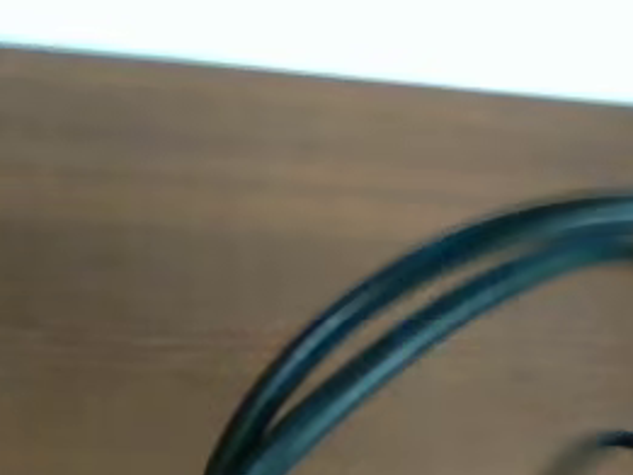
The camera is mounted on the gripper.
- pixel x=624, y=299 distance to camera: 59.1 centimetres
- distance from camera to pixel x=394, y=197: 58.4 centimetres
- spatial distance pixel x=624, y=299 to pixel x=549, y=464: 14.9 centimetres
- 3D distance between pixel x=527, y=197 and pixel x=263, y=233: 21.1 centimetres
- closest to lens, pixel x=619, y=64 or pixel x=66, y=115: pixel x=66, y=115
